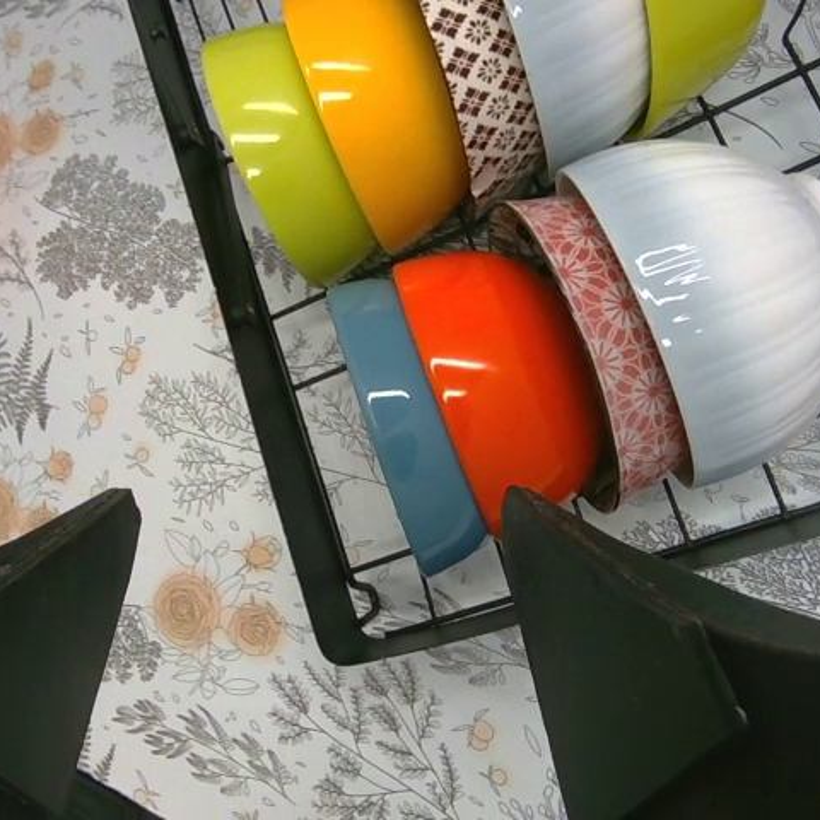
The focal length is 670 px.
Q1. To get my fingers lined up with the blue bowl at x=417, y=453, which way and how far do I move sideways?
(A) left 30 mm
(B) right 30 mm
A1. (B) right 30 mm

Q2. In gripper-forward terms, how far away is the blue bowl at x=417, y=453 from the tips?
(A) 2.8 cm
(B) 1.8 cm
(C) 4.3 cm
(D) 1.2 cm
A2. (C) 4.3 cm

